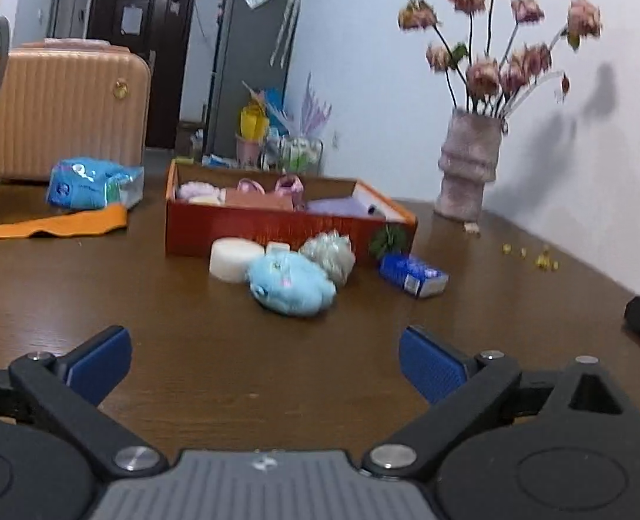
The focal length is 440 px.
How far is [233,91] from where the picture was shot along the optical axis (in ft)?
10.200

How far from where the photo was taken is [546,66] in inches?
30.40

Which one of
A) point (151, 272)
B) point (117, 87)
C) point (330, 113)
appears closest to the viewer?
point (151, 272)

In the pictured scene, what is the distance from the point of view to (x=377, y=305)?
1.645ft

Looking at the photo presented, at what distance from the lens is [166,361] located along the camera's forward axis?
0.331 meters

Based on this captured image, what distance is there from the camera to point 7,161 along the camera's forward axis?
1.995ft

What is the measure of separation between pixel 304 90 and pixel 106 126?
2.310 meters

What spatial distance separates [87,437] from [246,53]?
11.108 feet

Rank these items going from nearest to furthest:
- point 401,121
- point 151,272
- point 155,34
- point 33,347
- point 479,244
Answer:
1. point 33,347
2. point 151,272
3. point 479,244
4. point 401,121
5. point 155,34

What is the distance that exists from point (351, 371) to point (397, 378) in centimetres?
4.1

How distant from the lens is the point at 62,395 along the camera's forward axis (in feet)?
0.240

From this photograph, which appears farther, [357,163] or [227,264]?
[357,163]

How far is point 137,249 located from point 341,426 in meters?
0.345

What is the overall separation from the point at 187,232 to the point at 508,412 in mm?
465

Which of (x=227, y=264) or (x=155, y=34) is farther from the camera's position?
(x=155, y=34)

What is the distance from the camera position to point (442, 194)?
96.9 cm

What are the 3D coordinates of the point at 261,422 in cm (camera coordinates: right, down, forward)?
(-3.8, 11.5, 29.3)

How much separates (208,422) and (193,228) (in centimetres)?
27.9

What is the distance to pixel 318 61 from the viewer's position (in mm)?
2542

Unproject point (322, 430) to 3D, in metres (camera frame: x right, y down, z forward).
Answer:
(0.004, 0.122, 0.298)

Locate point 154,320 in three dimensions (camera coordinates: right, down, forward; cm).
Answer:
(-15.0, 5.7, 38.1)

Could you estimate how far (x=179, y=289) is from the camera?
444 mm

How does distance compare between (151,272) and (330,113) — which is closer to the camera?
(151,272)
